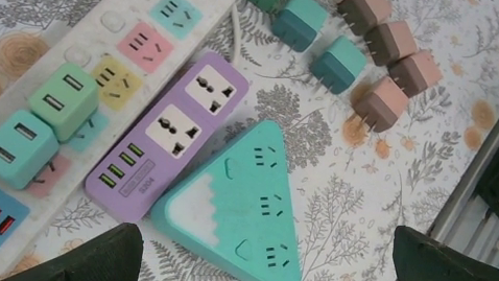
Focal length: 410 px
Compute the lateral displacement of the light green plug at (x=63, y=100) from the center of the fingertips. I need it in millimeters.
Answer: 127 millimeters to the left
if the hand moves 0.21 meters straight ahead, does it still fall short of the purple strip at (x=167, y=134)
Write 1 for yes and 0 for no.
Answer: 0
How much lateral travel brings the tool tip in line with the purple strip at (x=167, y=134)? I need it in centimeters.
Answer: 7.8 centimeters to the left
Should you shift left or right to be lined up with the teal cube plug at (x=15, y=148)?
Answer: Left
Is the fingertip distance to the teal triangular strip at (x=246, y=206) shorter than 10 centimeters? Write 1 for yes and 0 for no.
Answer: 0
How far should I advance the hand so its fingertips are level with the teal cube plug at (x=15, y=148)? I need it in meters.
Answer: 0.085 meters
